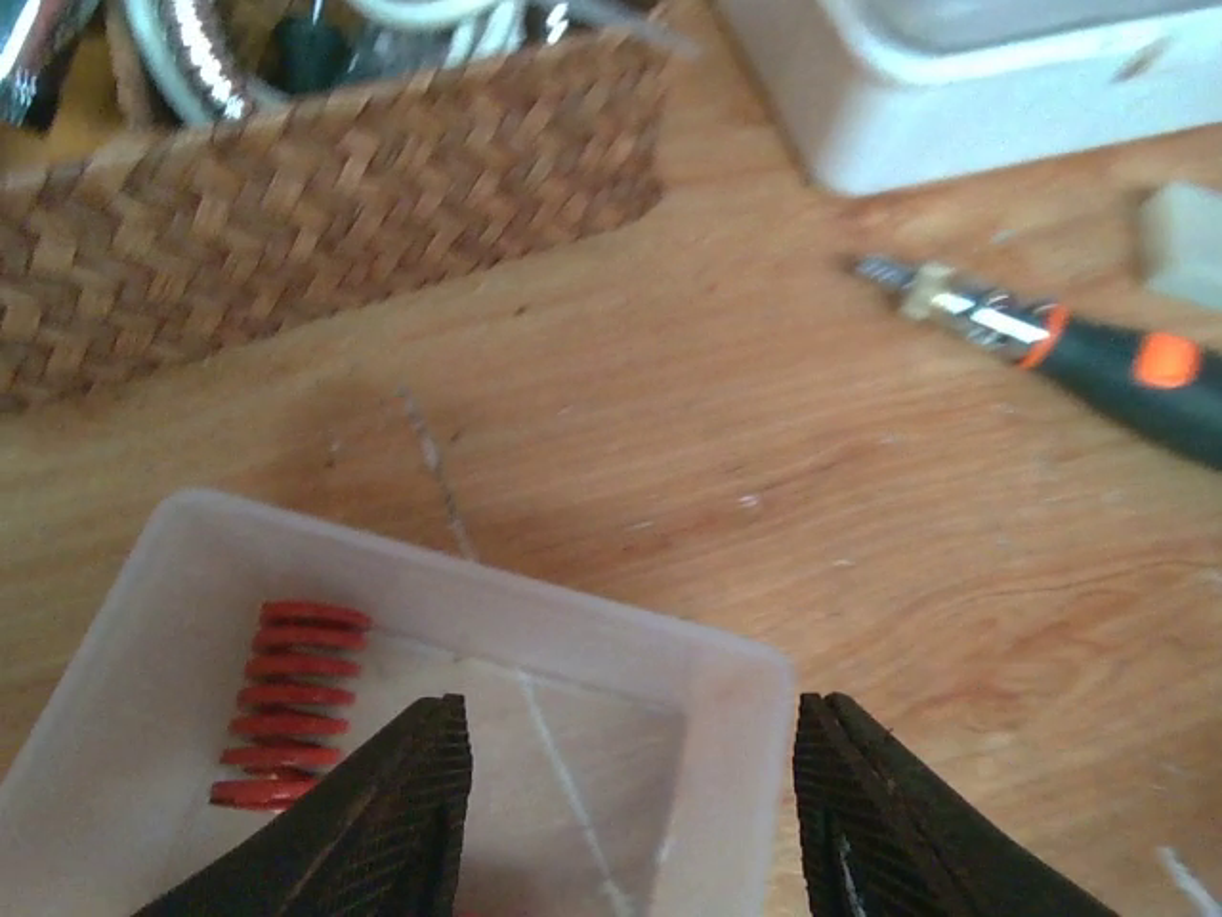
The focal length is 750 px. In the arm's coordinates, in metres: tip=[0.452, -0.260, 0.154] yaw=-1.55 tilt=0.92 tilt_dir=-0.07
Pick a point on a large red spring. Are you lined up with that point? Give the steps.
Large red spring: pixel (287, 721)
Where the gripper would land if lowered straight down: (578, 791)
Offset right in the picture ≈ -0.075 m
Offset up in the picture ≈ 0.014 m
Picture right, in the arm's axes = (cos(yaw), sin(yaw)) = (cos(-1.55), sin(-1.55)) = (0.021, -1.000)
Picture up, in the arm's axes = (-sin(yaw), cos(yaw)) = (1.000, 0.021)
Move = offset right × picture right + offset up × picture up = -0.075 × (0.021, -1.000) + 0.014 × (1.000, 0.021) = (0.012, 0.075) m
New position = tip + move = (0.452, -0.260) + (0.012, 0.075) = (0.464, -0.185) m
Length of the move = √(0.012² + 0.075²) = 0.076 m
Lined up (within 0.02 m)? 0.076 ≥ 0.02, so no
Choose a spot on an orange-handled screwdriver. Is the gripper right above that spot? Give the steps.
Orange-handled screwdriver: pixel (1152, 381)
Where the gripper would land if lowered straight down: (578, 791)
Offset right in the picture ≈ 0.194 m
Offset up in the picture ≈ 0.130 m
Picture right, in the arm's axes = (cos(yaw), sin(yaw)) = (cos(-1.55), sin(-1.55)) = (0.021, -1.000)
Picture up, in the arm's axes = (-sin(yaw), cos(yaw)) = (1.000, 0.021)
Move = offset right × picture right + offset up × picture up = 0.194 × (0.021, -1.000) + 0.130 × (1.000, 0.021) = (0.134, -0.191) m
New position = tip + move = (0.452, -0.260) + (0.134, -0.191) = (0.586, -0.451) m
Length of the move = √(0.134² + (-0.191)²) = 0.233 m
Lined up (within 0.02 m)? 0.233 ≥ 0.02, so no
